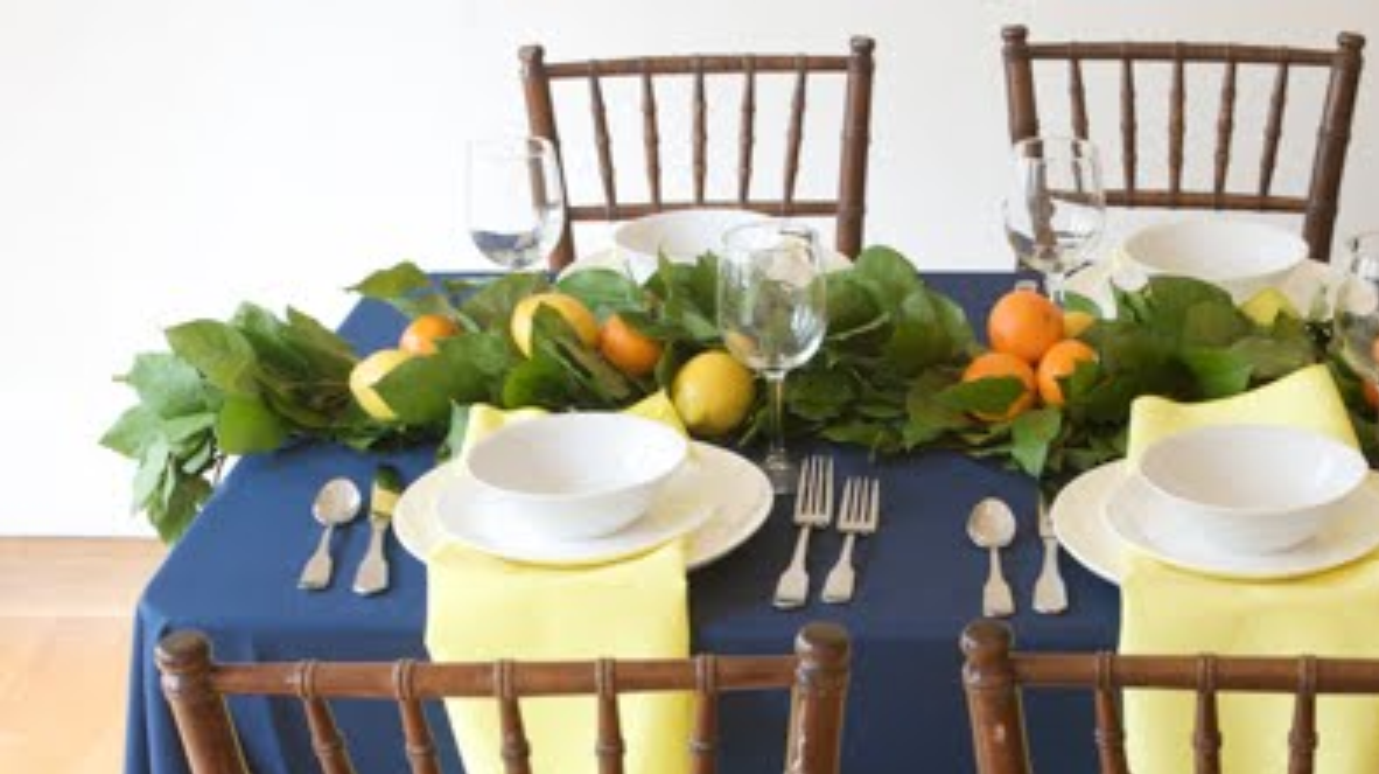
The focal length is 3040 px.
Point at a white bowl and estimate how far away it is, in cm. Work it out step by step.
Position in the image: (1251, 481)
Edges: (1135, 471), (1359, 485)
Span in pixels = √((1359 − 1135)² + (485 − 471)²) = 224 px
Actual span ≈ 16.2 cm
Depth = focal length × actual span ÷ span in pixels = 3040 × 16.2 ÷ 224 = 219.9 cm
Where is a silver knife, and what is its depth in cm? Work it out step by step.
Position in the image: (376, 534)
Edges: (369, 593), (390, 467)
Span in pixels = √((390 − 369)² + (593 − 467)²) = 128 px
Actual span ≈ 9.0 cm
Depth = focal length × actual span ÷ span in pixels = 3040 × 9.0 ÷ 128 = 213.8 cm
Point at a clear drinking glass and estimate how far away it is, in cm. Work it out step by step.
Position in the image: (771, 316)
Edges: (768, 222), (782, 492)
Span in pixels = √((782 − 768)² + (492 − 222)²) = 270 px
Actual span ≈ 19.8 cm
Depth = focal length × actual span ÷ span in pixels = 3040 × 19.8 ÷ 270 = 222.9 cm
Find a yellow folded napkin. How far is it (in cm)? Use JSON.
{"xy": [1258, 632], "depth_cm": 206.4}
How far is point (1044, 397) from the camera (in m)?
2.336
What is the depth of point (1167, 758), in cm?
207.8
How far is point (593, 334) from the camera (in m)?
2.403
